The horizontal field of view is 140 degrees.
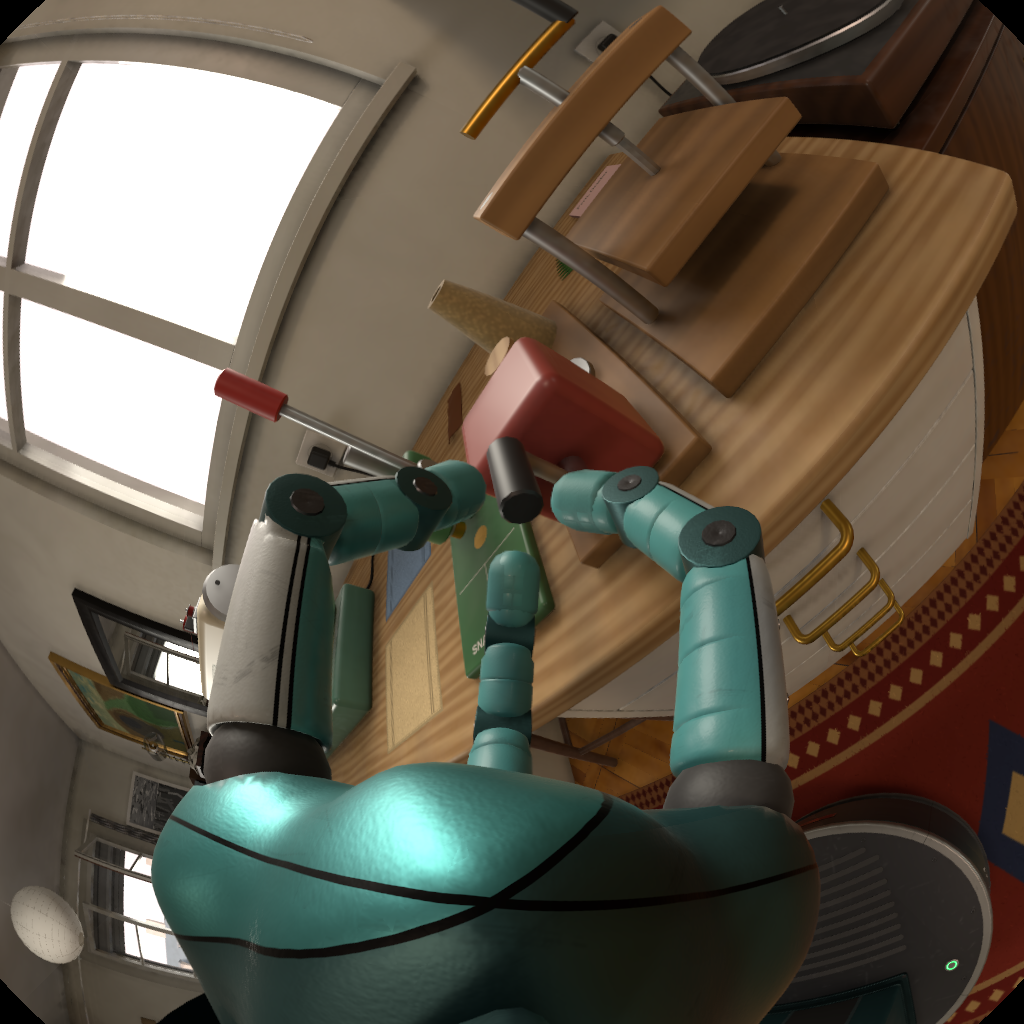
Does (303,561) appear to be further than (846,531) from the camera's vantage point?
No

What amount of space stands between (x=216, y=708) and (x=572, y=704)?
249mm

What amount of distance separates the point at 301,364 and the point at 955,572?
1.252 metres

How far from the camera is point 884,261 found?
12.2 cm

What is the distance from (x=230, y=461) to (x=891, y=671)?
1.333 metres

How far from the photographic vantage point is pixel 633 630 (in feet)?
0.690

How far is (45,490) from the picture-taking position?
0.615 meters

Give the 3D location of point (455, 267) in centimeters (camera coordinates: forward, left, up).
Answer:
(57.3, 8.8, 38.3)

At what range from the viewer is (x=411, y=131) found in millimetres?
412

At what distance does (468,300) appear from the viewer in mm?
338

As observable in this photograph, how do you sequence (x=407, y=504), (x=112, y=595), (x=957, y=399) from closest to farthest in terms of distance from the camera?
(x=407, y=504) < (x=957, y=399) < (x=112, y=595)

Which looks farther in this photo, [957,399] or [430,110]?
[430,110]

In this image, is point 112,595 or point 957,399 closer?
point 957,399

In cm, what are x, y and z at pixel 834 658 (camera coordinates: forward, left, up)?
(55.3, -57.0, -25.9)

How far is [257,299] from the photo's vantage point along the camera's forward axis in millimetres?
569

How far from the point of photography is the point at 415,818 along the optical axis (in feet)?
0.078

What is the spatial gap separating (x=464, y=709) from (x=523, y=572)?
23.8 cm

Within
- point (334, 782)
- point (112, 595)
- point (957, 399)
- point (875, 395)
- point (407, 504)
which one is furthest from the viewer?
point (112, 595)

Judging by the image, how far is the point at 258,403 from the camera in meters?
0.269

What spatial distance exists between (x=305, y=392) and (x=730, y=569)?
75.1cm

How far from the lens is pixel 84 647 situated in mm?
1021

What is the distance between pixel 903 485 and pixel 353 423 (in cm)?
80.0

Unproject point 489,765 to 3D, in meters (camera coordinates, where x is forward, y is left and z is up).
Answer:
(0.104, 0.006, -0.072)
